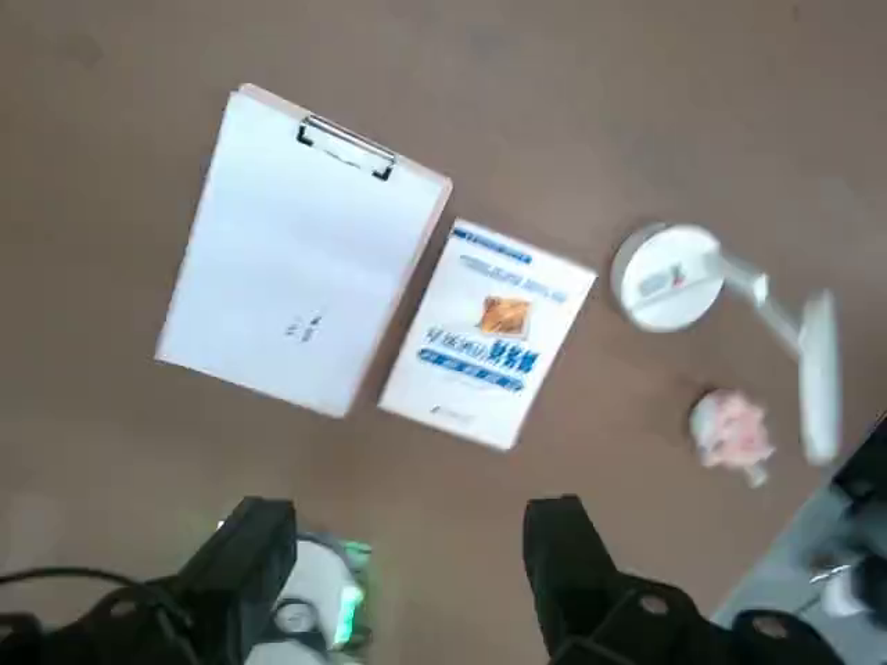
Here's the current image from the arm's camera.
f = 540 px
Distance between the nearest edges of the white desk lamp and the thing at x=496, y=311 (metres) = 0.022
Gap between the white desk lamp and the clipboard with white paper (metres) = 0.194
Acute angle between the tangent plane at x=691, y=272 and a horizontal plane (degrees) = 4
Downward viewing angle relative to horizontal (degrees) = 67
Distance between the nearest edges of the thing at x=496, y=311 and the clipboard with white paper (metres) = 0.018
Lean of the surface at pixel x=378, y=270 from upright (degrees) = 89
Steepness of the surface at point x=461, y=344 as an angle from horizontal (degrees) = 3
